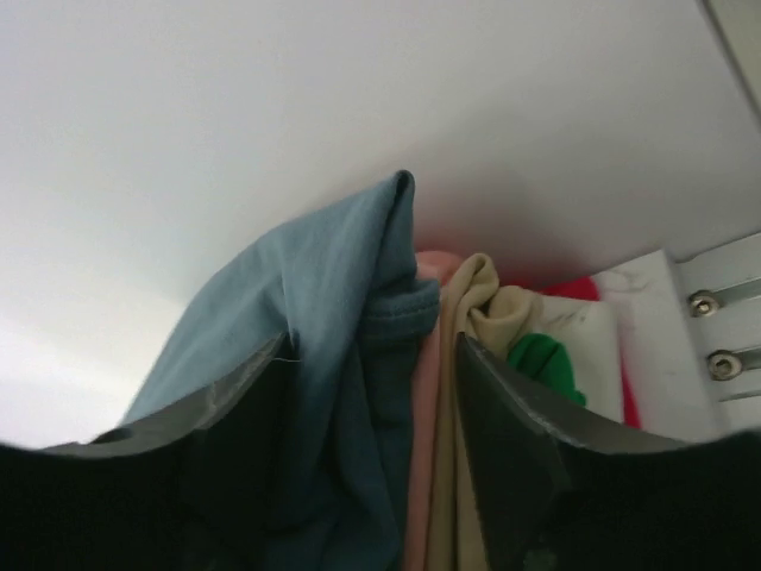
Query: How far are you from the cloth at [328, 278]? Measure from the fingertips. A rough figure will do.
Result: About 3 cm.
